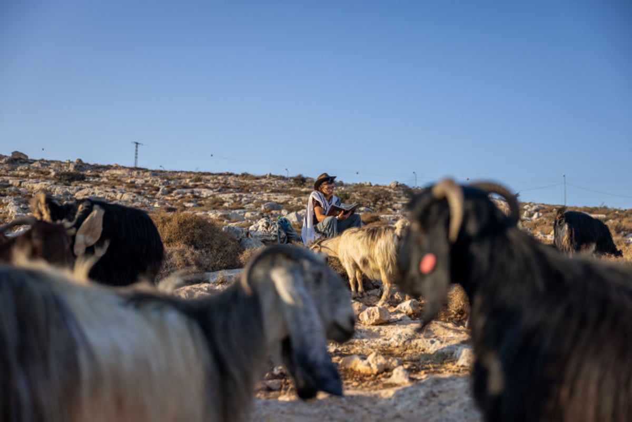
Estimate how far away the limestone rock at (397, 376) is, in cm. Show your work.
Edge pixels: (387, 380), (409, 379)
True span ~ 22.9 cm
Span in pixels = sqrt((409 - 387)**2 + (380 - 379)**2) = 22 px
Focal length ~ 480 px
Depth = focal length * true span / span in pixels = 480 * 22.9 / 22 = 499.6 cm
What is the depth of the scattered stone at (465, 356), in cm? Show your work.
Edge pixels: (464, 347), (464, 367)
True span ~ 22.3 cm
Span in pixels = 367 - 347 = 20 px
Depth = focal length * true span / span in pixels = 480 * 22.3 / 20 = 535.2 cm
